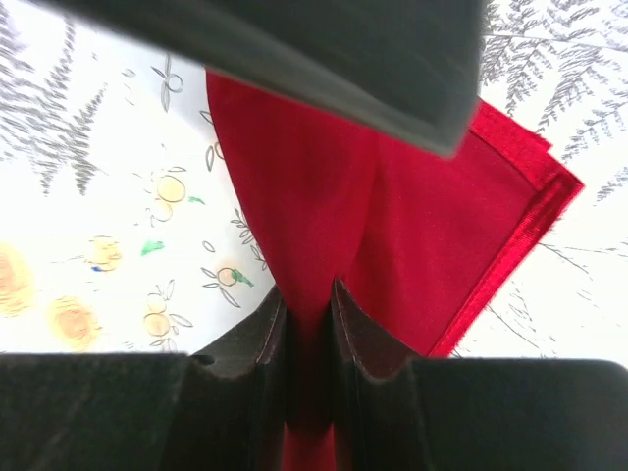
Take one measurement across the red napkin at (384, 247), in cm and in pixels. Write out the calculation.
Real size ≈ 10.7 cm
Opposite edges: (270, 271), (560, 212)
Size in the image = √((560 - 270)² + (271 - 212)²) = 296 px
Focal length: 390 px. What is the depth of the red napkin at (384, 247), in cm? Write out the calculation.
Depth = focal length × real size / size in the image = 390 × 10.7 / 296 = 14.1 cm
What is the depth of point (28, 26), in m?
0.156
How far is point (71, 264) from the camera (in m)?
0.172
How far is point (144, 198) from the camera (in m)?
0.161
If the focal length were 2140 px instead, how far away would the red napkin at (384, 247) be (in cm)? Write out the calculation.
Depth = focal length × real size / size in the image = 2140 × 10.7 / 296 = 77.4 cm
